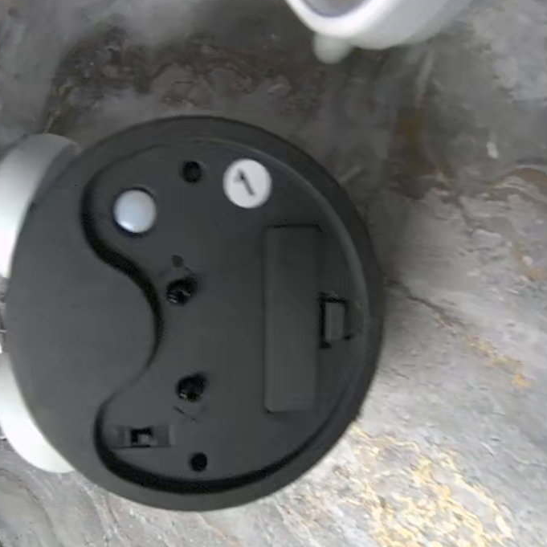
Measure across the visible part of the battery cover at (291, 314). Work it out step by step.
True size ≈ 5.0 cm
Edge pixels: (290, 411), (292, 226)
Size in the image = √((292 - 290)² + (411 - 226)²) = 185 px
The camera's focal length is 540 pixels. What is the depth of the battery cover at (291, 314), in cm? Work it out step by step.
Depth = focal length × true size / size in the image = 540 × 5.0 / 185 = 14.6 cm
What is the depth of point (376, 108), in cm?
19.8
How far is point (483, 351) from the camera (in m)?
0.178
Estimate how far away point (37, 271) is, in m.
0.156
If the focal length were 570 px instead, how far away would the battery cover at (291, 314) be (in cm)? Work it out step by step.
Depth = focal length × true size / size in the image = 570 × 5.0 / 185 = 15.4 cm
